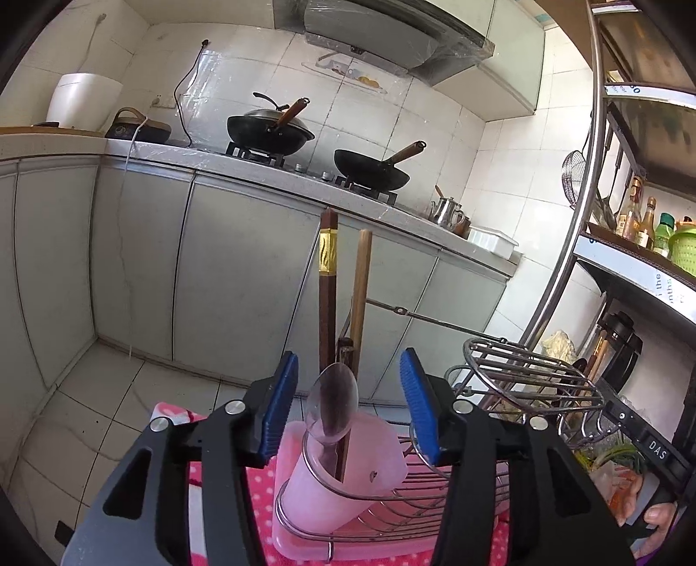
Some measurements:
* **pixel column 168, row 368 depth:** 82 centimetres
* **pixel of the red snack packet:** not in frame
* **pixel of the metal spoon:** column 333, row 403
